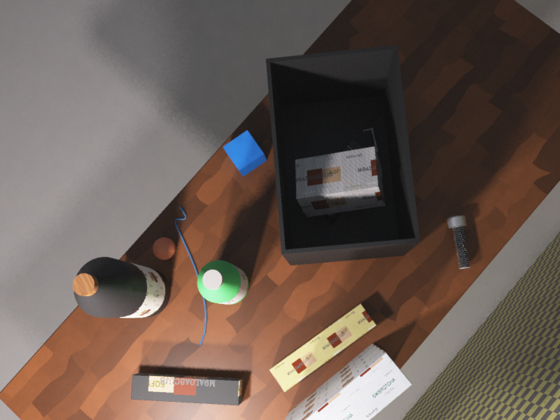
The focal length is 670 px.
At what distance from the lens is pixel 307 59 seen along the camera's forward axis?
1.022 meters

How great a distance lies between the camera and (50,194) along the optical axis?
2.174m

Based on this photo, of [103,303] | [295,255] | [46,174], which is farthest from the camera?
[46,174]

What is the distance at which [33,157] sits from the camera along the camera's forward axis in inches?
86.56

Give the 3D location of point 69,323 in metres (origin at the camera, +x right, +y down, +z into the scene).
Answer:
(-0.378, 0.203, 1.205)

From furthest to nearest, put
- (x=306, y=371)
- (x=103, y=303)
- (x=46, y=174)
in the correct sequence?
1. (x=46, y=174)
2. (x=306, y=371)
3. (x=103, y=303)

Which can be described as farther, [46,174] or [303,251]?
[46,174]

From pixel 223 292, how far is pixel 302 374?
20.6 centimetres

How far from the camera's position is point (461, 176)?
119.3 centimetres

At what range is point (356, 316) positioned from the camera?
44.50 inches

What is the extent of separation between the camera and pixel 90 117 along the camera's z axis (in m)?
2.205

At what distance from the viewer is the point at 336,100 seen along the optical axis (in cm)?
122.9

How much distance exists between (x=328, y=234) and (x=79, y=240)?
1198 mm

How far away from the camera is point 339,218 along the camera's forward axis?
119.5 centimetres

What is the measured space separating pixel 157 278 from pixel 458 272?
1.705 feet

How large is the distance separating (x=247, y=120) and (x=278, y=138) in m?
0.181

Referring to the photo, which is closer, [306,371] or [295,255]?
[295,255]

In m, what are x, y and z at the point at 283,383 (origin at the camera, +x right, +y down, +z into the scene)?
(0.006, 0.291, 1.122)

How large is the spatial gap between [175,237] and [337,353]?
1.166 feet

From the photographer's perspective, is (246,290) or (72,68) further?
(72,68)

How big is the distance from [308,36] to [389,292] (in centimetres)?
125.0

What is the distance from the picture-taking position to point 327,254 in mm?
1036

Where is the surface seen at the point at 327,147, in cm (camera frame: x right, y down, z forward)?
(8.6, -11.4, 121.7)
